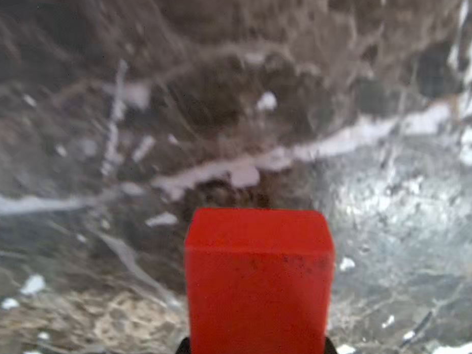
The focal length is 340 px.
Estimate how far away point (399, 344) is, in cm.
11.7
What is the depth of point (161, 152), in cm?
9.4
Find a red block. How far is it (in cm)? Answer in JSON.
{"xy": [249, 349], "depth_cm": 7.2}
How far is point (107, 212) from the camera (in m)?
0.101
